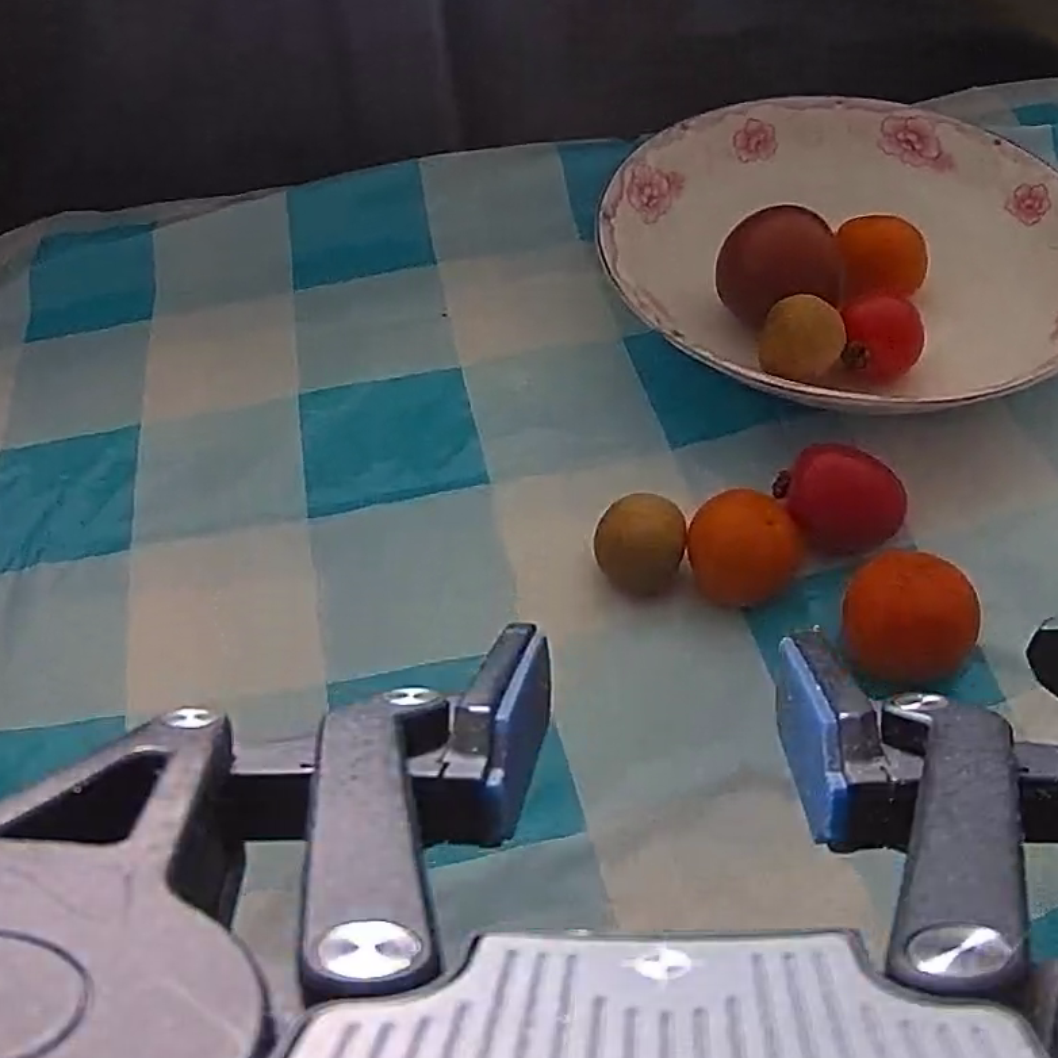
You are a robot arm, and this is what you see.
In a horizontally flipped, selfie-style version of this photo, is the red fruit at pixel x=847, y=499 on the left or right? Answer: left
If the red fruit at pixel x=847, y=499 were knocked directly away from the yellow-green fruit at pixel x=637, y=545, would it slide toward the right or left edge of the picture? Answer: right
